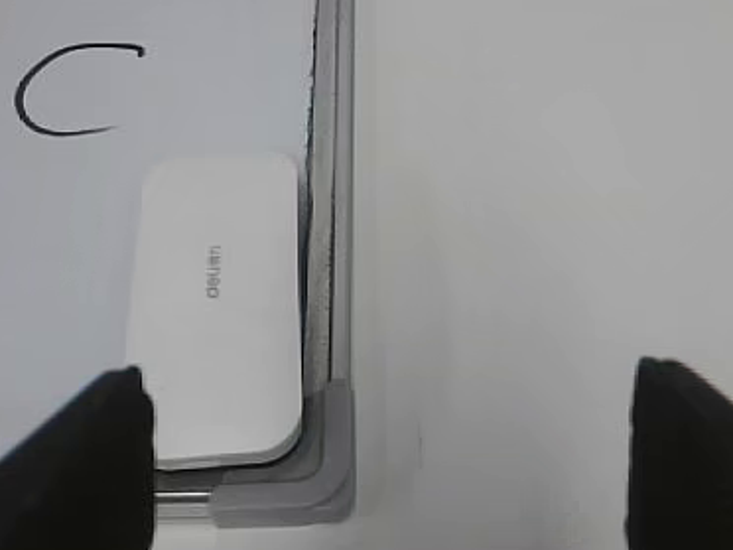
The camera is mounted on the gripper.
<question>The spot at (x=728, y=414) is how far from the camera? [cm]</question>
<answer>10.4 cm</answer>
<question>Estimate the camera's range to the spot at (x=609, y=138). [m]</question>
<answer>0.434 m</answer>
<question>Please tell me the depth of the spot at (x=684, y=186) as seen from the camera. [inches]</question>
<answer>16.5 in</answer>
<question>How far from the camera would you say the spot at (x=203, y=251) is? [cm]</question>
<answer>37.1 cm</answer>
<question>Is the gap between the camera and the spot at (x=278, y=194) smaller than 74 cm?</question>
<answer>yep</answer>
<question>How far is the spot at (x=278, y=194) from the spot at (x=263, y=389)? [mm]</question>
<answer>85 mm</answer>
